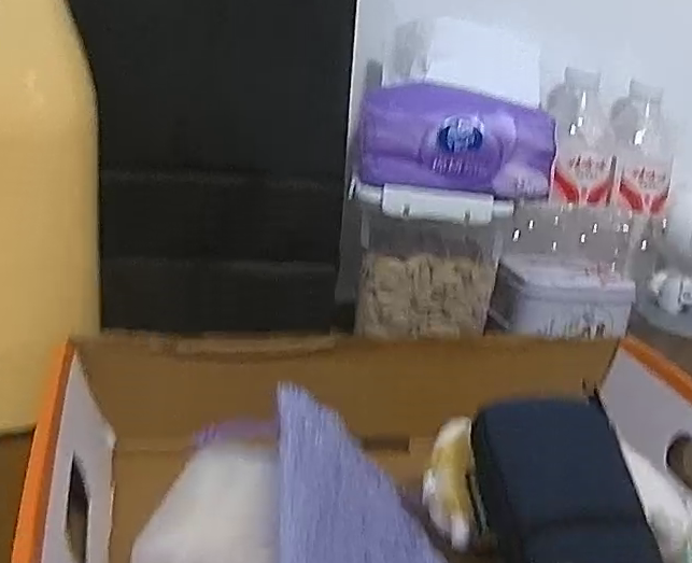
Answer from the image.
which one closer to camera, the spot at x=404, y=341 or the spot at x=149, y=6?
spot at x=404, y=341
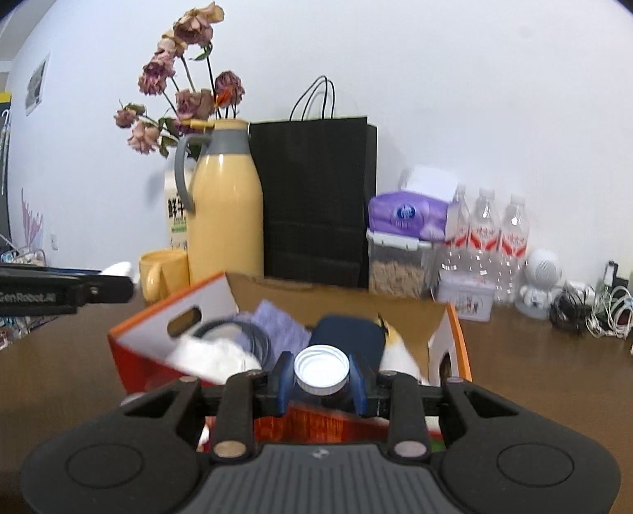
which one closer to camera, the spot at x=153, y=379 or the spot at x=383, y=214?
spot at x=153, y=379
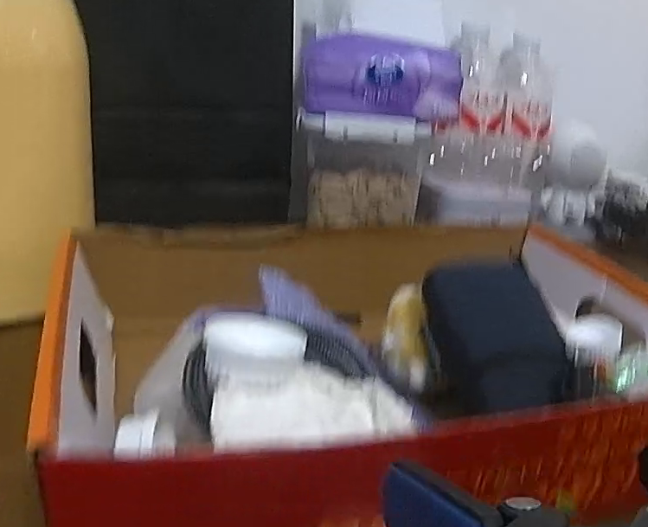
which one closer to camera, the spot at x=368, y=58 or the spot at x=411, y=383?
spot at x=411, y=383
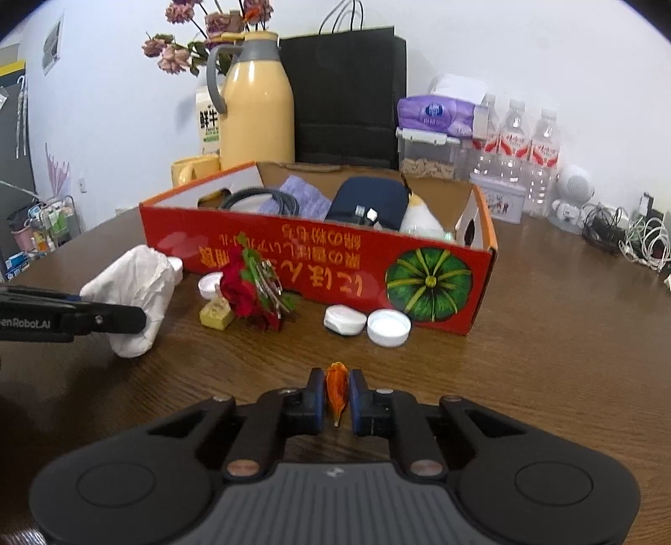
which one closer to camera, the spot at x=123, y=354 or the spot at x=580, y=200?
spot at x=123, y=354
